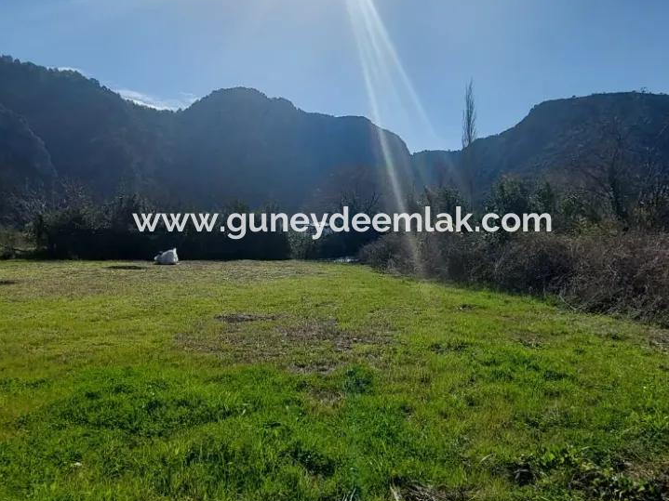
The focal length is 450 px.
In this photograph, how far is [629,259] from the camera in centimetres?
908

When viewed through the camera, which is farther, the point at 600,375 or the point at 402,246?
the point at 402,246

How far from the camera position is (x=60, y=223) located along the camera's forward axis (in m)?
24.0

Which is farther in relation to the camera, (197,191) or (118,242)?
(197,191)

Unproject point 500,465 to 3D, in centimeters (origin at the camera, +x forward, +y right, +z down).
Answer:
(304, 109, 139)

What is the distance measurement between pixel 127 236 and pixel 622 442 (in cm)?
2591

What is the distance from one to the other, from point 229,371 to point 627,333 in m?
5.90

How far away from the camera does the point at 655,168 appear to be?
14.7 m

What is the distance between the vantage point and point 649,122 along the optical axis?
36032mm

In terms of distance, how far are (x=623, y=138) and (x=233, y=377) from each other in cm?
1812

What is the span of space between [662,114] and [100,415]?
47.8m

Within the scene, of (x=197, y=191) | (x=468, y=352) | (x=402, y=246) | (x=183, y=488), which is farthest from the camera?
(x=197, y=191)

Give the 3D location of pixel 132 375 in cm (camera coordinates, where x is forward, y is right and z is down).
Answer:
(455, -198, 120)

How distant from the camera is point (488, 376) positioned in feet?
15.5

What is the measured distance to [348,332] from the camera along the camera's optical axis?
265 inches

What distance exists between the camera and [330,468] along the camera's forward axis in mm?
2983

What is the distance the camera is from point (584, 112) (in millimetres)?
45309

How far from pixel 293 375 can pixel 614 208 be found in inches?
627

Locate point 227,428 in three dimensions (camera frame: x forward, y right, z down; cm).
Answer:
(345, -79, 129)

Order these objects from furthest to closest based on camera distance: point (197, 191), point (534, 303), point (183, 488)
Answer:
point (197, 191) → point (534, 303) → point (183, 488)

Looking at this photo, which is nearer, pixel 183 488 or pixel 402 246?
pixel 183 488

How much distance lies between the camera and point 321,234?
28.1m

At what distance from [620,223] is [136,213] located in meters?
23.2
